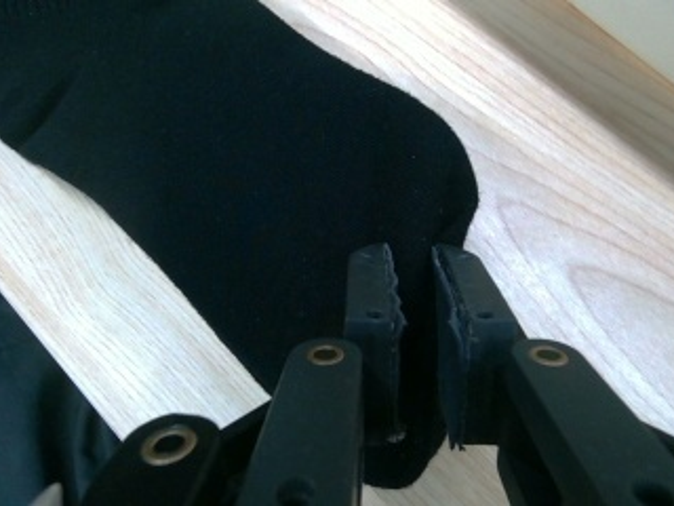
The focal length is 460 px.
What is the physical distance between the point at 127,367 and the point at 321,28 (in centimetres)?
12.9

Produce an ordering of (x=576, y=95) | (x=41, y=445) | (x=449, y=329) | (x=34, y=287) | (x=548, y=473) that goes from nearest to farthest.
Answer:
(x=548, y=473) → (x=449, y=329) → (x=576, y=95) → (x=34, y=287) → (x=41, y=445)

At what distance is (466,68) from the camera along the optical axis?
0.146m

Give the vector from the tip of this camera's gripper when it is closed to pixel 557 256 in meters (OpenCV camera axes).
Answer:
(0.048, -0.005, 0.020)

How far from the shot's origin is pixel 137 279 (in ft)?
0.507

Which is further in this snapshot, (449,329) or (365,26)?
(365,26)

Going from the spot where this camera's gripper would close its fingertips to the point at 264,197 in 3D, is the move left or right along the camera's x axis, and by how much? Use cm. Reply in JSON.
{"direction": "left", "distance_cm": 3.8}

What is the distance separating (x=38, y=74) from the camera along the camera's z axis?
15.9 centimetres

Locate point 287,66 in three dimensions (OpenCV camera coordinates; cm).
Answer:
(-1.4, -5.5, 13.6)

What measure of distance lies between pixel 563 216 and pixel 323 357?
0.322 feet

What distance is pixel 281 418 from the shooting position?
58mm

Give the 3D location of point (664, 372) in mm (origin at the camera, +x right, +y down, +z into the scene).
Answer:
(93, 34, 122)

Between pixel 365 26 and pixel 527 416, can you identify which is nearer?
pixel 527 416

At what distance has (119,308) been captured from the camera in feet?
0.505

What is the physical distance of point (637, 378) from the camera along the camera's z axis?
123 mm

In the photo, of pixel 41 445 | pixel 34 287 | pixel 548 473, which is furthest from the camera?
pixel 41 445

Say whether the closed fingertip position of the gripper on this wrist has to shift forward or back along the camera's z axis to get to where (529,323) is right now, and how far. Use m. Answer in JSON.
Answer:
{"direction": "forward", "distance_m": 0.019}

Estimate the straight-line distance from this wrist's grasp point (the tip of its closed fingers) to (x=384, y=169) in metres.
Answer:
0.029

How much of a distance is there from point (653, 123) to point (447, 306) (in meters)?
0.103

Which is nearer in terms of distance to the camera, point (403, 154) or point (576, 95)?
point (403, 154)

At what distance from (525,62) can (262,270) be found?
0.346ft

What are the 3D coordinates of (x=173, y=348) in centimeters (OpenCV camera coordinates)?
(-5.1, 3.0, 14.9)

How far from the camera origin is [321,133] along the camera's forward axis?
12.9 centimetres

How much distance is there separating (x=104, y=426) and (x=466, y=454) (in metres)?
0.173

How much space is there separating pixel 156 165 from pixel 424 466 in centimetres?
11.2

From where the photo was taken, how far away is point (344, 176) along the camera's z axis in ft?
0.405

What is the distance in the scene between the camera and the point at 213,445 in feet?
0.188
